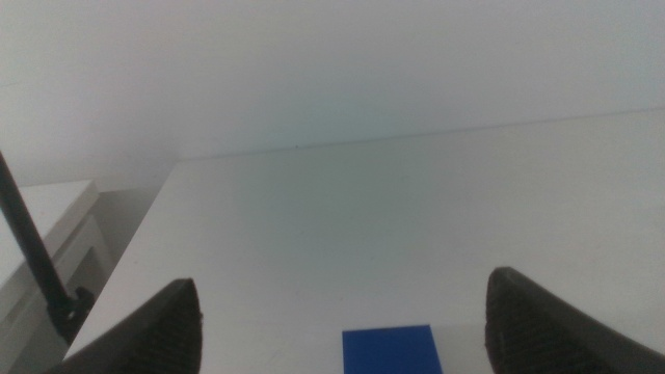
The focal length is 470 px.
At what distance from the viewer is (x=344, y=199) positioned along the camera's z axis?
0.508m

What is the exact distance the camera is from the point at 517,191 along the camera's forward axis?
0.484m

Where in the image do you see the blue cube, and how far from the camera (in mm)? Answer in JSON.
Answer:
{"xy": [392, 349], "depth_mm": 258}

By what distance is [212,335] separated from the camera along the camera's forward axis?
1.168ft

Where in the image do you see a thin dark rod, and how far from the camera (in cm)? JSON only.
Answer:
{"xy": [31, 249], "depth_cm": 45.0}

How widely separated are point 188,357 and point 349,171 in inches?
18.09

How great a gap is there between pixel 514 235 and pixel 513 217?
29 mm

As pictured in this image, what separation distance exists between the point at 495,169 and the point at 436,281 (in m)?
0.203

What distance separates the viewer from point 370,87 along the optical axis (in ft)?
1.932

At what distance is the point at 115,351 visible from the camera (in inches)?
3.27

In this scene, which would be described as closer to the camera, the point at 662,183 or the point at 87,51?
the point at 662,183

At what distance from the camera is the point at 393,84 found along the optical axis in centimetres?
58.8

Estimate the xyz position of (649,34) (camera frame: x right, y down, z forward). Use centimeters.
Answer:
(37.9, -18.2, 56.1)

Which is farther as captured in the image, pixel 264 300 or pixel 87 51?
pixel 87 51

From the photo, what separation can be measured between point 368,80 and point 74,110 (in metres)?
0.374

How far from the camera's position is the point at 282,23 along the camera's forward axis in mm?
551

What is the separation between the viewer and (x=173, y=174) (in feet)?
2.031

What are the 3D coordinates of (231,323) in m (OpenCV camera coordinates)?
(-0.078, 0.105, 0.365)
